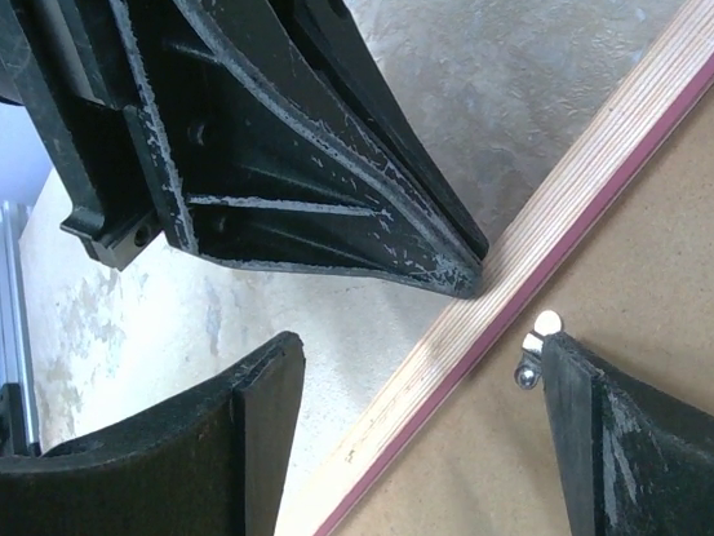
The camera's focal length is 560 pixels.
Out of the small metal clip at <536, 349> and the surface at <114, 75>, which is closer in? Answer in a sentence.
Between the surface at <114, 75> and the small metal clip at <536, 349>, the nearer to the camera turns out to be the surface at <114, 75>.
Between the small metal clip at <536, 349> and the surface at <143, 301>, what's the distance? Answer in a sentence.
As the crow flies, the small metal clip at <536, 349> to the surface at <143, 301> is 0.278 metres.
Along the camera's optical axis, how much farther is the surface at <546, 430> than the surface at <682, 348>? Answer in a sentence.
Subtracting the depth of the surface at <682, 348> from that of the surface at <546, 430> gives 0.024 metres.
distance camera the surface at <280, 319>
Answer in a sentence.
The estimated depth of the surface at <280, 319> from the camera is 0.258 metres.
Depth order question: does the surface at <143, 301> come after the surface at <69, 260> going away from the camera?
No.
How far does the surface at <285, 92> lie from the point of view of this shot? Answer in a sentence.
Looking through the camera, the surface at <285, 92> is about 0.120 metres away.
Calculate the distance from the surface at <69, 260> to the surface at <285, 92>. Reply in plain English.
Straight-line distance, the surface at <69, 260> to the surface at <285, 92>: 0.412 metres.
